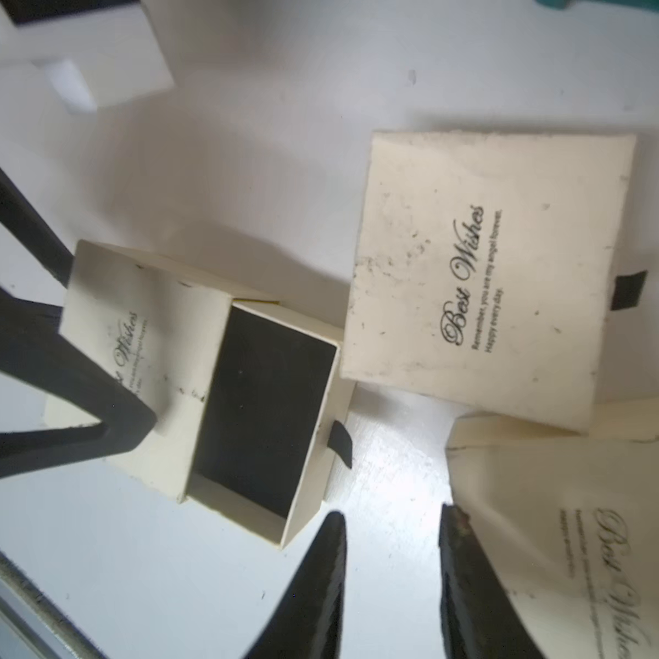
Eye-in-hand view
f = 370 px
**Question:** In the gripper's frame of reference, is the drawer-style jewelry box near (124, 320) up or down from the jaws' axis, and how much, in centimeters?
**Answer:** 2.5 centimeters up.

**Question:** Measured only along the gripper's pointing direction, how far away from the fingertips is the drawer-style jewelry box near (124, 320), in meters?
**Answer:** 0.066 meters.

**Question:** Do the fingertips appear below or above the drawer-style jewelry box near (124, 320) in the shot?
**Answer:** Below.

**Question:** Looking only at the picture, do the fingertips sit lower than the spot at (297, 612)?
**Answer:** No.

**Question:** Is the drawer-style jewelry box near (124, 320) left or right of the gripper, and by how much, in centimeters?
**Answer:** 10.1 centimeters left.

